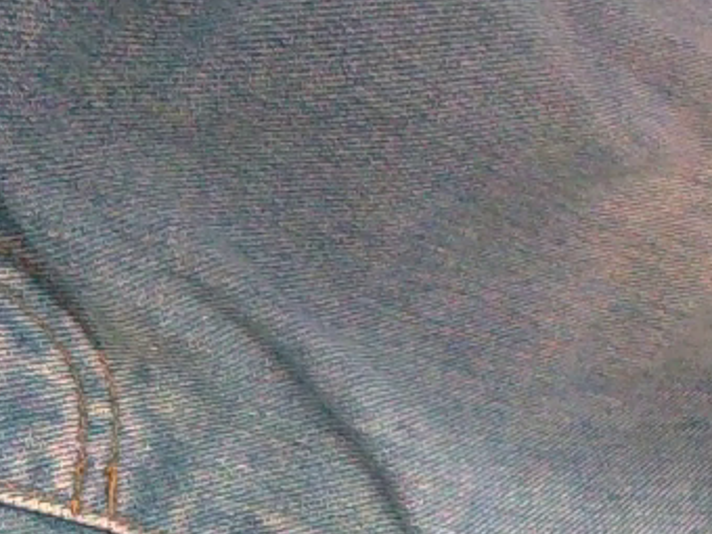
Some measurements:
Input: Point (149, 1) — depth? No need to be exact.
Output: About 6 in from the camera.
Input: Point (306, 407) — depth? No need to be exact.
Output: About 6 in from the camera.
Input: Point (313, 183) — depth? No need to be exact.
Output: About 6 in from the camera.
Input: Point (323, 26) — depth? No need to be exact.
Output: About 6 in from the camera.
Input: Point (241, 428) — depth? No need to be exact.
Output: About 6 in from the camera.
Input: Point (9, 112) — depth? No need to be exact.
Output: About 5 in from the camera.
